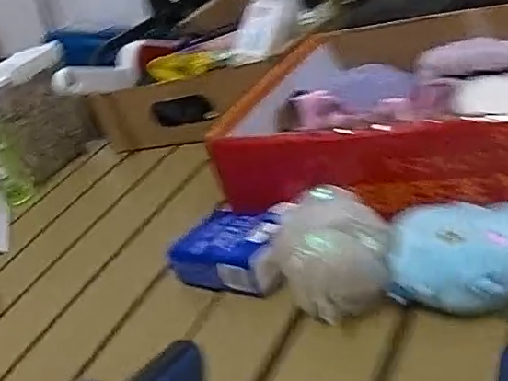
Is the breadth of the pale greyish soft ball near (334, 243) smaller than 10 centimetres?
Yes.
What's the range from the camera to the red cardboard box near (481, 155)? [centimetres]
About 37.1 centimetres.
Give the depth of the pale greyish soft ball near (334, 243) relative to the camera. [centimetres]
About 33.0 centimetres.
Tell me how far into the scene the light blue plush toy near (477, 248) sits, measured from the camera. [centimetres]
About 32.4 centimetres.
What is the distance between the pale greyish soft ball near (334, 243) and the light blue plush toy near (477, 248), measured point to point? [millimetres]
About 69 millimetres.
